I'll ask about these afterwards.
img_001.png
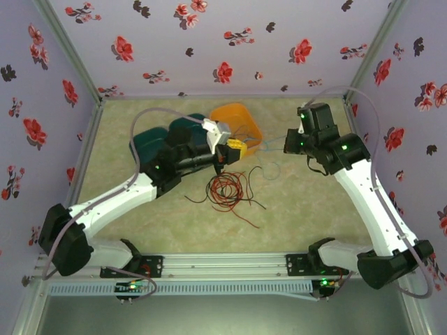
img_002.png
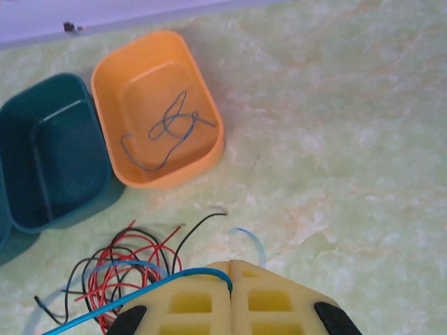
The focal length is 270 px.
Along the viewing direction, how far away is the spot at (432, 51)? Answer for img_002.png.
404 mm

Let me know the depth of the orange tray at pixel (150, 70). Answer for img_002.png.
481 mm

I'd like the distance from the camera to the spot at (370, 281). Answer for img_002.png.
332 mm

